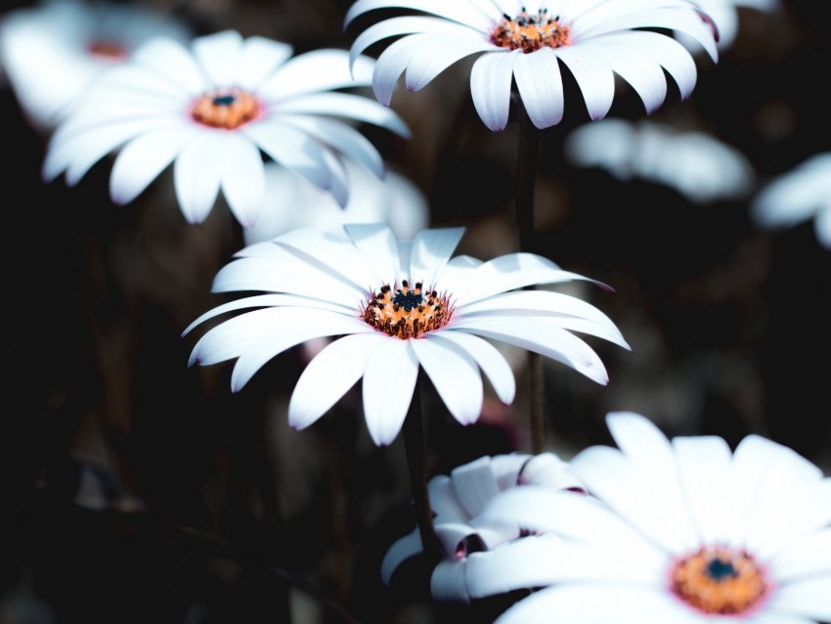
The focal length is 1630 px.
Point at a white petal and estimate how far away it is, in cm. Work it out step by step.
Pixel: (286, 340)
Opposite edges: (231, 374), (357, 319)
Apparent size = sqrt((357 - 231)^2 + (374 - 319)^2) = 137 px
True size ≈ 2.0 cm
Distance from the camera = focal length * true size / apparent size = 1630 * 2.0 / 137 = 23.8 cm
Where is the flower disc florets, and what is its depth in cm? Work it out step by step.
Pixel: (719, 581)
Opposite edges: (670, 576), (767, 586)
Apparent size = sqrt((767 - 670)^2 + (586 - 576)^2) = 98 px
True size ≈ 1.3 cm
Distance from the camera = focal length * true size / apparent size = 1630 * 1.3 / 98 = 21.6 cm
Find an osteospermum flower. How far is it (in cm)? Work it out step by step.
Pixel: (396, 318)
Opposite edges: (204, 314), (619, 334)
Apparent size = sqrt((619 - 204)^2 + (334 - 314)^2) = 415 px
True size ≈ 6.4 cm
Distance from the camera = focal length * true size / apparent size = 1630 * 6.4 / 415 = 25.1 cm
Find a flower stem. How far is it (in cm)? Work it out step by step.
Pixel: (525, 244)
Opposite edges: (516, 94), (537, 452)
Apparent size = sqrt((537 - 516)^2 + (452 - 94)^2) = 359 px
True size ≈ 5.9 cm
Distance from the camera = focal length * true size / apparent size = 1630 * 5.9 / 359 = 26.8 cm
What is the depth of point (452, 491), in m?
0.260
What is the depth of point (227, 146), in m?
0.299
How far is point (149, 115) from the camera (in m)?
0.313
